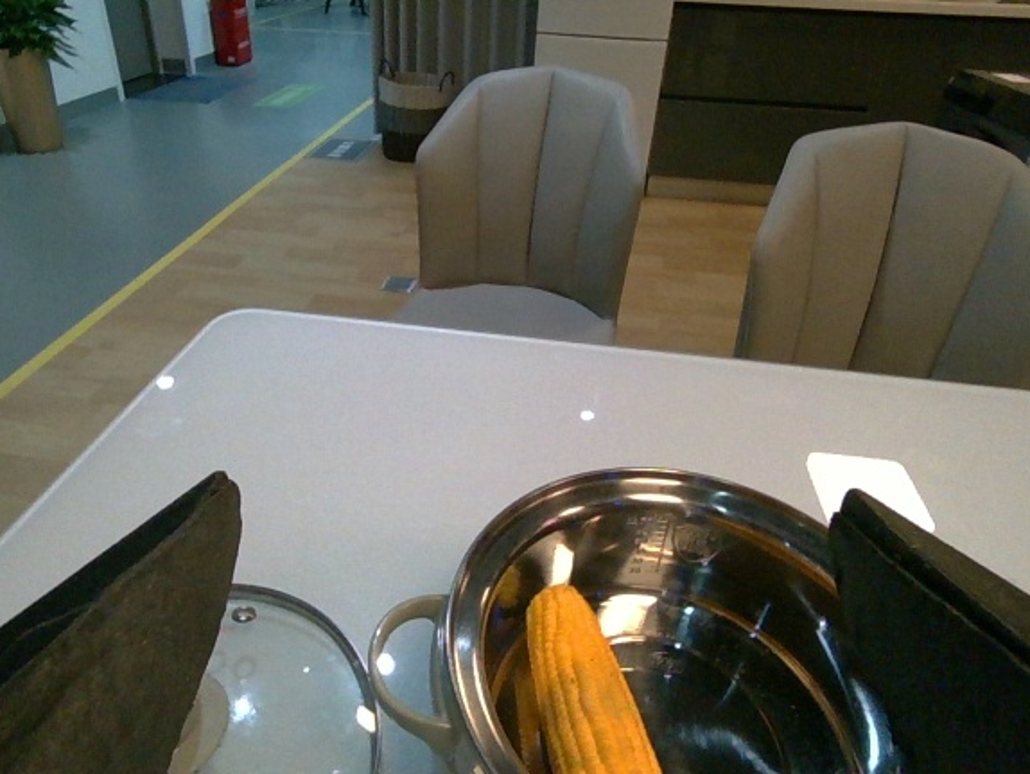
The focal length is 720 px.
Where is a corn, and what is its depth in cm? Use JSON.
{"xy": [598, 737], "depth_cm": 31.0}
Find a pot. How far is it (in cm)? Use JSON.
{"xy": [706, 575], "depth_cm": 41.5}
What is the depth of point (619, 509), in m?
0.413
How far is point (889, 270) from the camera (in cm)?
115.9
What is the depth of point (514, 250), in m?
1.608
